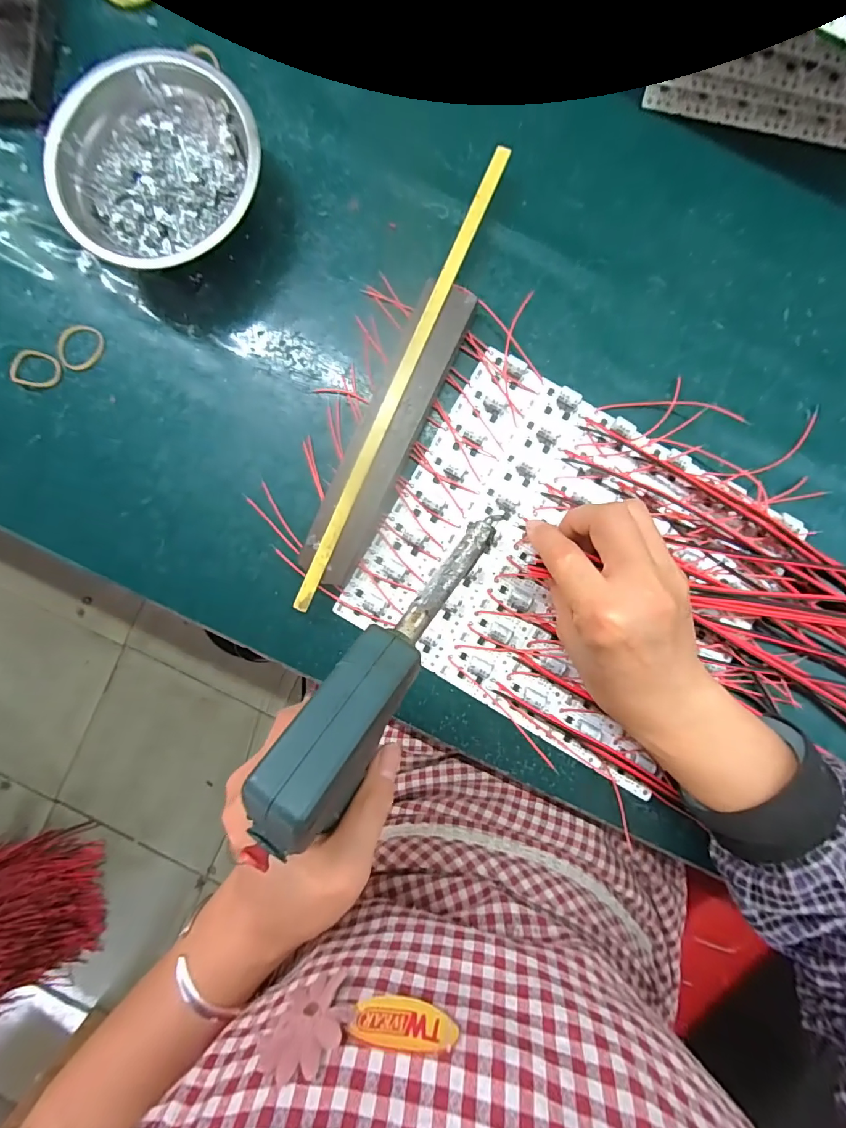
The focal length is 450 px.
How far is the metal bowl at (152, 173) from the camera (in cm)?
28.1
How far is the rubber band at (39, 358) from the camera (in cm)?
30.1
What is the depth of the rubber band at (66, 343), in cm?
30.1
